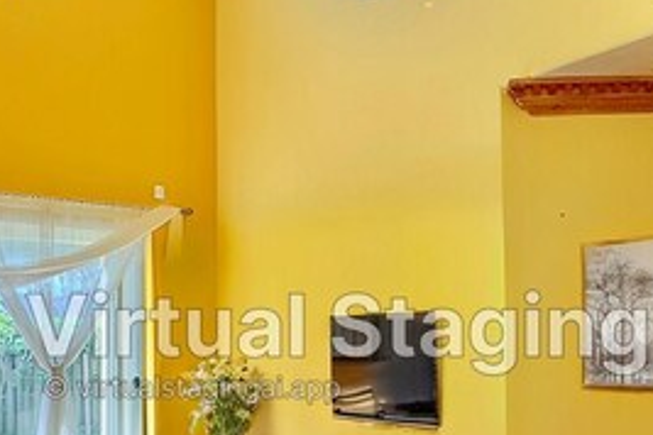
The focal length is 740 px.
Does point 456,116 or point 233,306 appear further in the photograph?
point 233,306

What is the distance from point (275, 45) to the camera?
228 inches

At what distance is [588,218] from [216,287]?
3352mm

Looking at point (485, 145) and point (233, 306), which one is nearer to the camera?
point (485, 145)

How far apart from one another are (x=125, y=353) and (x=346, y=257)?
181 centimetres

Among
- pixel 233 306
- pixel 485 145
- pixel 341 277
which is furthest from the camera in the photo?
pixel 233 306

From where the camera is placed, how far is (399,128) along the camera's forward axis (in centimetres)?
468

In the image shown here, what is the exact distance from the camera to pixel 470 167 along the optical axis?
4118 millimetres

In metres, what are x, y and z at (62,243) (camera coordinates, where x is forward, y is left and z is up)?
(5.26, 1.74, -0.21)

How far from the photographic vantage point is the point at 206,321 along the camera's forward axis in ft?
19.6

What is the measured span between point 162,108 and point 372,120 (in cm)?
188

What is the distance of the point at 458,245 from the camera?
4.17 metres

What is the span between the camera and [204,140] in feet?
20.3

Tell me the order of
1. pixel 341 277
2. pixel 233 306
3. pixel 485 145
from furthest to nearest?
pixel 233 306 → pixel 341 277 → pixel 485 145

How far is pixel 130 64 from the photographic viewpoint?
5867 mm

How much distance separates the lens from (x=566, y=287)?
11.8ft

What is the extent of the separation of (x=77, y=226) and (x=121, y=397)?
125 cm

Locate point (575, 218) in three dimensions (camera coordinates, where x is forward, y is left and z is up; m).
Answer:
(3.63, -1.26, -0.01)

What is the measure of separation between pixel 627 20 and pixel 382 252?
6.77 feet

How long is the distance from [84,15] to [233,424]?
10.00 feet

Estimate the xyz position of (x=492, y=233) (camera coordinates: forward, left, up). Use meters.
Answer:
(3.93, -0.90, -0.09)

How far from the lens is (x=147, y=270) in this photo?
5.74 m
